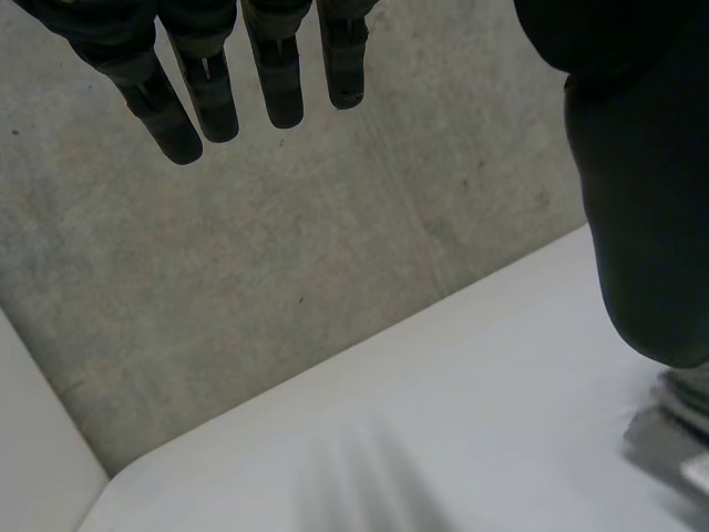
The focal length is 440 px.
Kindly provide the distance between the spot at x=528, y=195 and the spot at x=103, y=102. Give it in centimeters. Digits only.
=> 64.0
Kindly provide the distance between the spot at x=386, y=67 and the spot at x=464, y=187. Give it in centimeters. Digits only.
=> 21.7
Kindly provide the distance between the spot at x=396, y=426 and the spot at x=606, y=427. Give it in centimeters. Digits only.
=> 18.4
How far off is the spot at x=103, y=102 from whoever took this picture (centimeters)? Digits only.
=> 57.6
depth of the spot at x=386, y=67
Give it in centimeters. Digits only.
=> 64.1
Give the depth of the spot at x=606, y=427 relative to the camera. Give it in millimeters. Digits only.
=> 296
